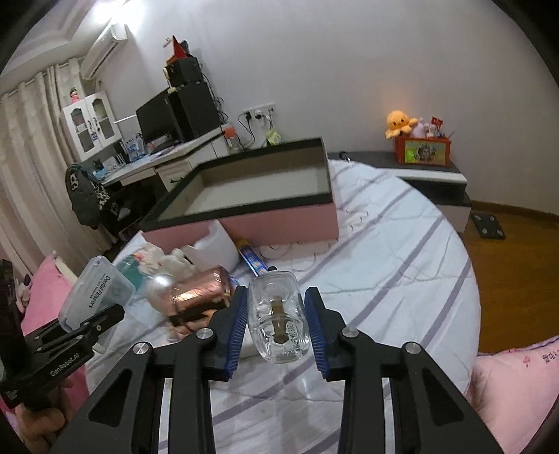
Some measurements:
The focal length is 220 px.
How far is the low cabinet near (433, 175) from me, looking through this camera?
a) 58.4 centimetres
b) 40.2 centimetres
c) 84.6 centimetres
c)
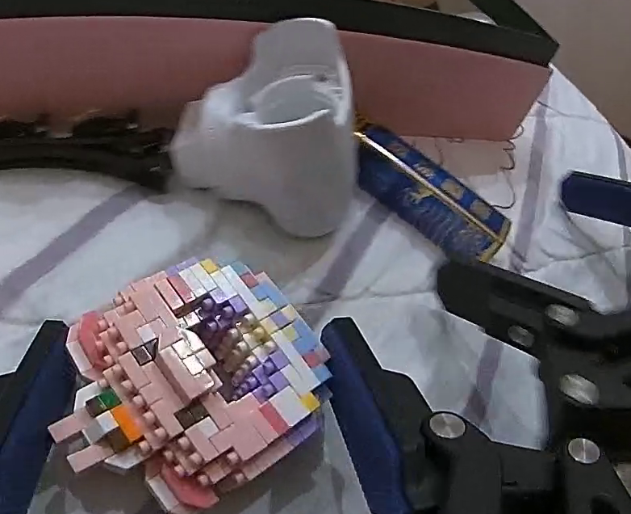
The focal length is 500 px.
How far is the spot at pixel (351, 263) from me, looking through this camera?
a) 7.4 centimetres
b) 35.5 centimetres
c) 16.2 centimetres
c)
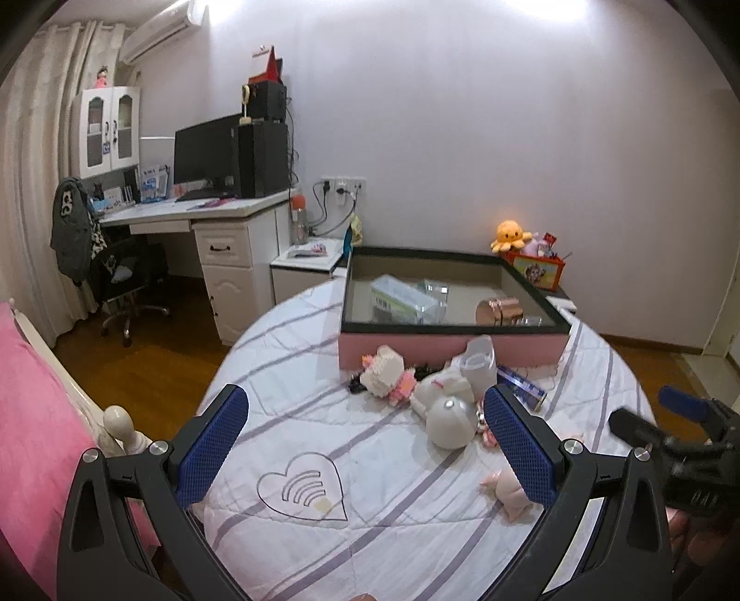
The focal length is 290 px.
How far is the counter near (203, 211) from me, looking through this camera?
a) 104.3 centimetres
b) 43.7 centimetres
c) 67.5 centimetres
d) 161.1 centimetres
a)
